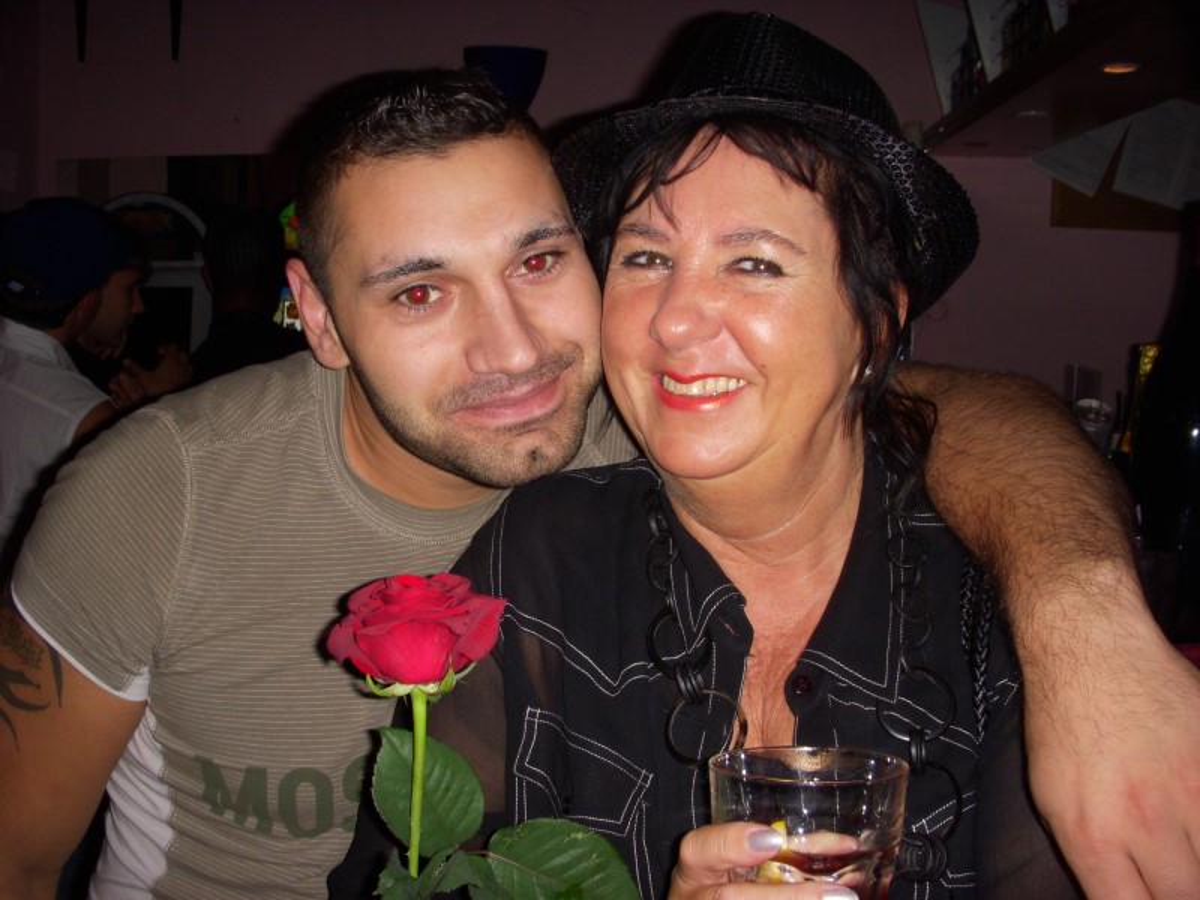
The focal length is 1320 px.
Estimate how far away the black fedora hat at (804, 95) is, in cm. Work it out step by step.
Edges: (558, 147), (976, 255)
Physical span ~ 25.7 cm
Span in pixels = sqrt((976 - 558)**2 + (255 - 147)**2) = 432 px
Distance from the camera = focal length * physical span / span in pixels = 1320 * 25.7 / 432 = 78.5 cm
